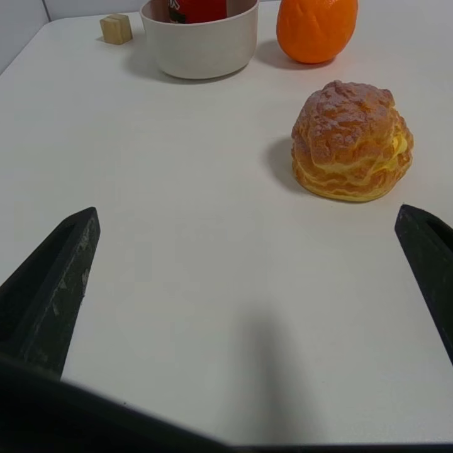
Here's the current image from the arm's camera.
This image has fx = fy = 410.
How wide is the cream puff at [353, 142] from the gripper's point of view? 7.2 cm
